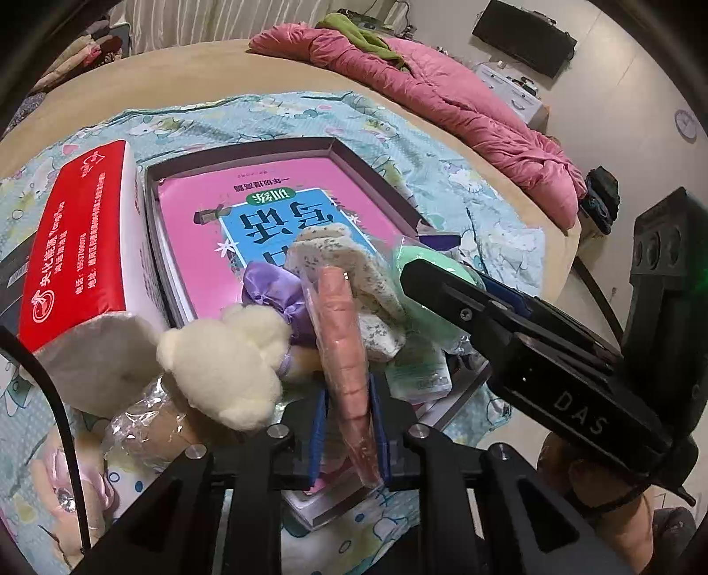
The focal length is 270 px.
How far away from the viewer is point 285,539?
0.360 ft

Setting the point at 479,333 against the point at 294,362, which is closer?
the point at 479,333

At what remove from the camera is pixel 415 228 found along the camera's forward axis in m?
0.260

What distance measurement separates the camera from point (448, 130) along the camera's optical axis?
0.565 m

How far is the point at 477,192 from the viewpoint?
0.388m

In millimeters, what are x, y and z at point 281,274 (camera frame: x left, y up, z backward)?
(36, 18, -135)

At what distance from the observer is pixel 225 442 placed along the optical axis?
4.95 inches

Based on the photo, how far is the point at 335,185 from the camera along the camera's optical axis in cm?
27.7

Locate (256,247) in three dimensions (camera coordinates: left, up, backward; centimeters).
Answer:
(7.5, 4.9, -20.2)

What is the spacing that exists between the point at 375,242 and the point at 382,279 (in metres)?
0.126

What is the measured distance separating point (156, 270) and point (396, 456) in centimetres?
17.5

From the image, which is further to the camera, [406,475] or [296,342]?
[296,342]

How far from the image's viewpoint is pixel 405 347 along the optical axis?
15.6cm

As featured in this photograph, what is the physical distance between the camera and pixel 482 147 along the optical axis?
0.538 m

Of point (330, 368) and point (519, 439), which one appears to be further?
point (519, 439)

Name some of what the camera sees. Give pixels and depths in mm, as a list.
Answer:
- purple pouch [275, 283]: 132 mm
- cream plush toy [230, 354]: 99 mm
- shallow purple box [376, 175]: 269 mm
- speckled white cloth [350, 261]: 133 mm

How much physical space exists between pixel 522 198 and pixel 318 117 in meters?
0.467

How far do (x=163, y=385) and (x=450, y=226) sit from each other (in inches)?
12.70
